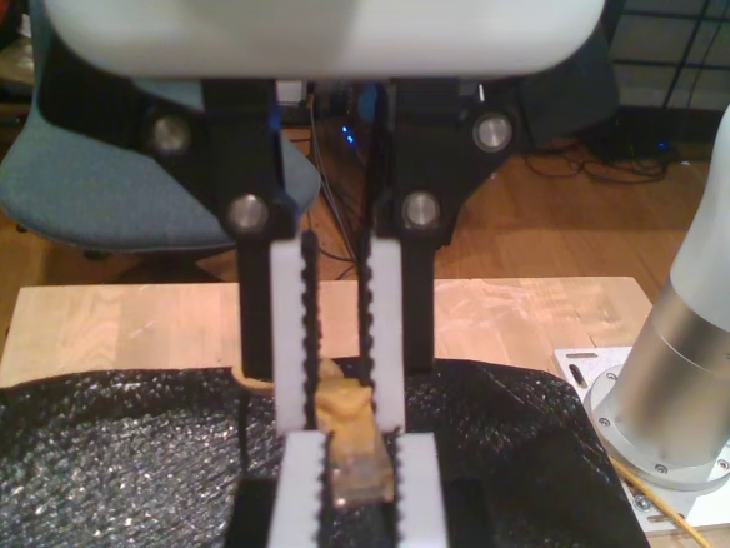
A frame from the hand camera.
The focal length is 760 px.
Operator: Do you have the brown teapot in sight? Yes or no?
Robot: No.
Operator: Where in the image do you see a blue chair, and how far from the camera (in cm)?
Robot: (x=113, y=188), 124.4 cm
